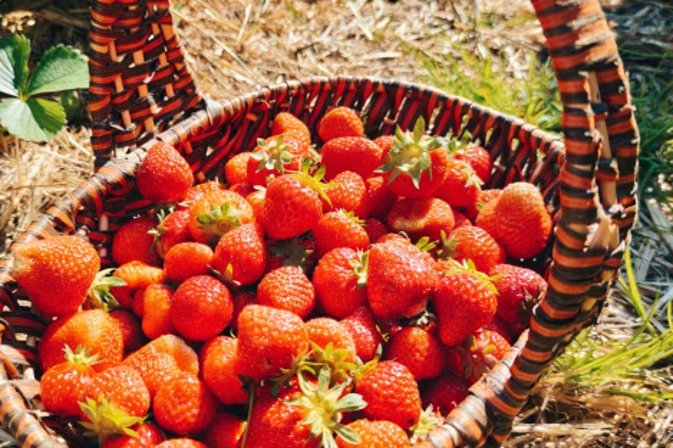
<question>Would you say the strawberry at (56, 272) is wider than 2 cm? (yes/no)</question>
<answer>Yes</answer>
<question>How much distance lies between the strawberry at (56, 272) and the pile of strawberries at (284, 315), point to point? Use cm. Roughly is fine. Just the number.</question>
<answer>11</answer>
